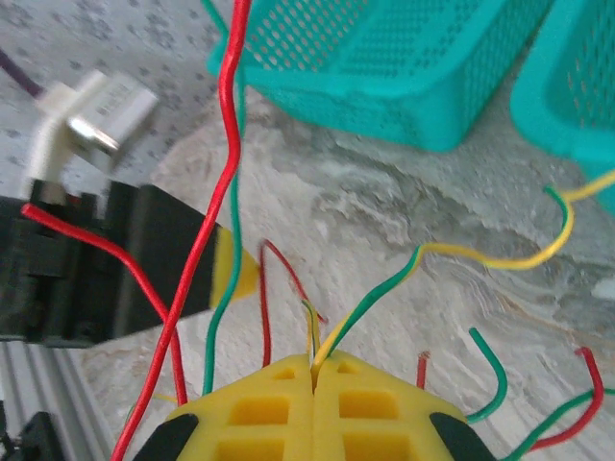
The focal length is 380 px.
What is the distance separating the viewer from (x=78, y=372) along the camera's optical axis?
40.1 cm

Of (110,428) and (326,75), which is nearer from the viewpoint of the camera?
(326,75)

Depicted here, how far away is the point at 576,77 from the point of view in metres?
0.178

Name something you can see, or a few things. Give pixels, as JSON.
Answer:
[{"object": "long red strand", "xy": [232, 145]}, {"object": "yellow-and-green strand", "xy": [377, 293]}]

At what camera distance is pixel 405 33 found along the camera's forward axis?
39.5cm

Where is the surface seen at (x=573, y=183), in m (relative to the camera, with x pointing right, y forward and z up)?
(0.169, 0.237, 0.030)

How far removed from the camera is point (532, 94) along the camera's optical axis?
0.156 metres

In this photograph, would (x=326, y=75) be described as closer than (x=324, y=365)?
No

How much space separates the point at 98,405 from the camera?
353 mm

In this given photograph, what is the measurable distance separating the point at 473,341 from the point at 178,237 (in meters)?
0.178

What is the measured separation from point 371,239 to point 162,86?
44.3 cm

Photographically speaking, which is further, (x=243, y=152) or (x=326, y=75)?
(x=243, y=152)

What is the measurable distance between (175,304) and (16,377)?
47.1 cm

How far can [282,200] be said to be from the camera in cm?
36.7

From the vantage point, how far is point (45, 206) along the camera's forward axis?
0.141 metres

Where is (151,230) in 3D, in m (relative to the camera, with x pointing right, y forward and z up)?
(-0.060, 0.143, 0.000)

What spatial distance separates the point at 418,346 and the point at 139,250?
176 mm

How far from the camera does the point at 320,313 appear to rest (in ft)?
0.928
